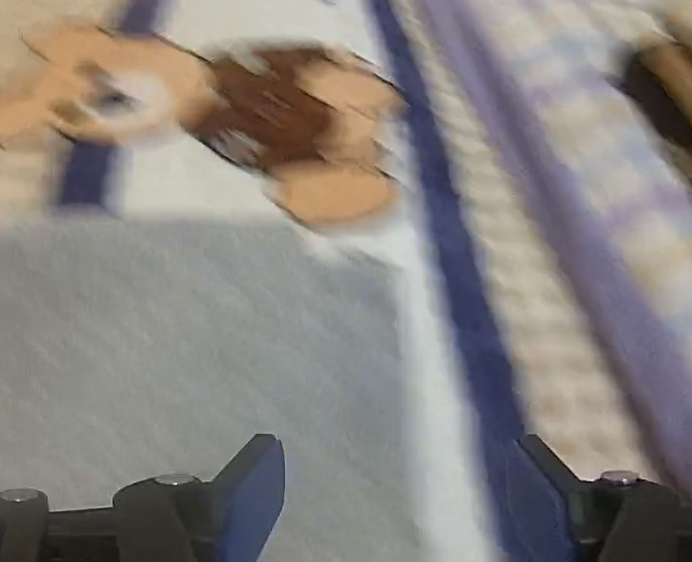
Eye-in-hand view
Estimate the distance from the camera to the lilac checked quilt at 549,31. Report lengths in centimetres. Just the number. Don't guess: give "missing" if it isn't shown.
41.3
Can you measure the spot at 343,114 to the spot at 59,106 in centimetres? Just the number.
15.7
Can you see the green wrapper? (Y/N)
N
